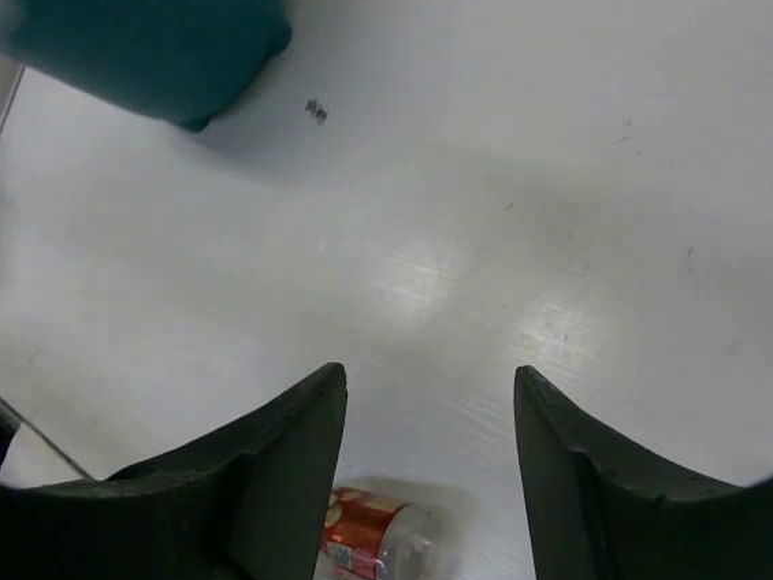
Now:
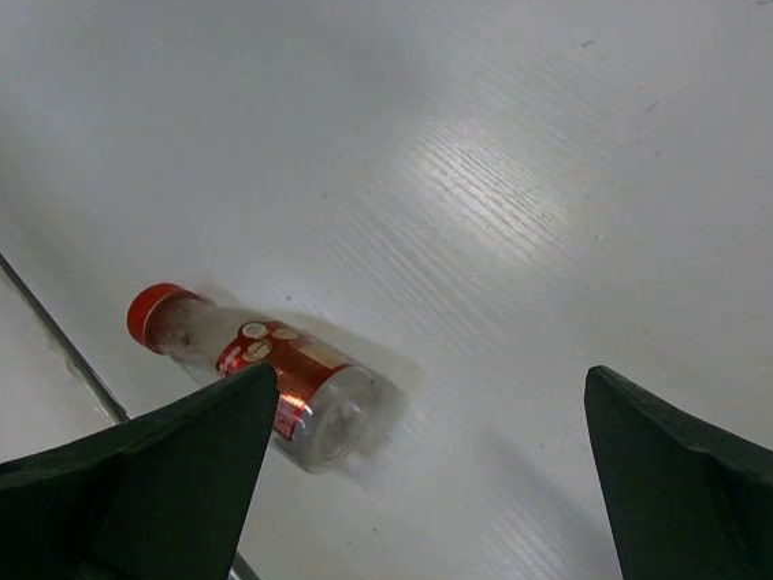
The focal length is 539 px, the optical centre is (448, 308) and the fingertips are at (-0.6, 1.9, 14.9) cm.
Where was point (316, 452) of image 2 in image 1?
out of view
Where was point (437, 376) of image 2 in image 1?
[482, 494]
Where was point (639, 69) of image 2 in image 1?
[551, 213]
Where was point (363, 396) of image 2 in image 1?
[426, 527]
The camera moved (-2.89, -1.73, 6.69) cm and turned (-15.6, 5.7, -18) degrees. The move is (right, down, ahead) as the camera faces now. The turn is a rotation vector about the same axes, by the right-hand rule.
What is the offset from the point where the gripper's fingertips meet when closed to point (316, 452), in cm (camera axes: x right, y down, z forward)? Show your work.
Match in image 1: out of view, so can't triangulate
Estimated depth ≈ 25.5 cm
Right of the camera = (x − centre x) × depth / focal length = (316 − 448) × 25.5 / 539 = -6.2 cm
Down from the camera = (y − centre y) × depth / focal length = (452 − 308) × 25.5 / 539 = 6.8 cm
From the fingertips = (right, down, depth) − fingertips = (-6.2, 6.8, 25.5) − (-0.6, 1.9, 14.9) = (-5.6, 4.9, 10.6) cm
Would the fingertips close on that exact spot? no
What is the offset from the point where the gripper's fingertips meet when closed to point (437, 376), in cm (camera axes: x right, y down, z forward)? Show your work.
Match in image 1: (482, 494)
Lens distortion: small
Corrected for the turn = (482, 494) rotated by (15.6, -5.7, 18) degrees = (395, 336)
Shift in x = 395 − 437 = -42 px
Pixels from centre = 395 − 448 = -53 px
Depth = (focal length × move right − pixels from centre × move ahead) / shift = (539 × (-2.89) − (-53) × 6.69) / (-42) = (-1557.71 − (-354.57)) / (-42) = -1203.14 / (-42) = 28.6 cm
Right of the camera = (x − centre x) × depth / focal length = (437 − 448) × 28.6 / 539 = -0.6 cm
Down from the camera = (y − centre y) × depth / focal length = (376 − 308) × 28.6 / 539 = 3.6 cm
From the fingertips = (right, down, depth) − fingertips = (-0.6, 3.6, 28.6) − (-0.6, 1.9, 14.9) = (0.0, 1.7, 13.7) cm
Would the fingertips close on that exact spot? no
